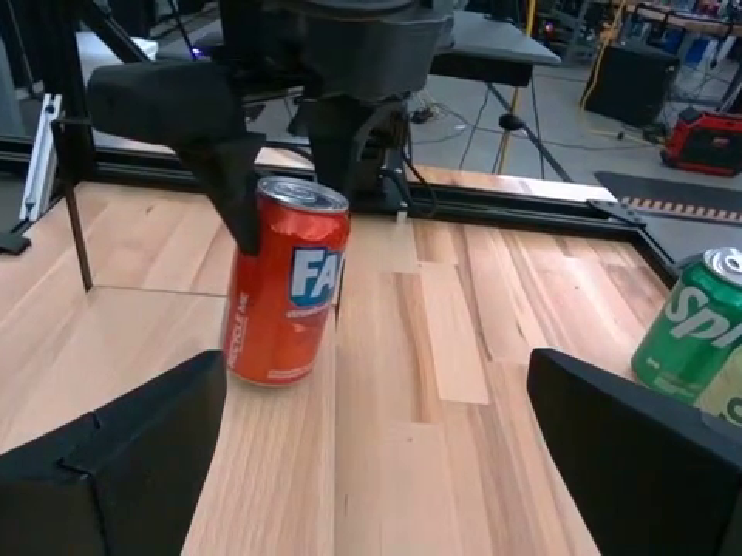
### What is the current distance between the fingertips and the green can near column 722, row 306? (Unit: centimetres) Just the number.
36.9

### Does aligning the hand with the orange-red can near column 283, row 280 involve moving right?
No

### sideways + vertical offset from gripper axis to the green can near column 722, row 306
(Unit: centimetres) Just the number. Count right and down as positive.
(26.9, 8.9)

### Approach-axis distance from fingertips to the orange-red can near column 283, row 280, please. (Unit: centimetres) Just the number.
17.0

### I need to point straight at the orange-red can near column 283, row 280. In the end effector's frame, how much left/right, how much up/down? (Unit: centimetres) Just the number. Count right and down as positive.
(-4.1, 4.4)

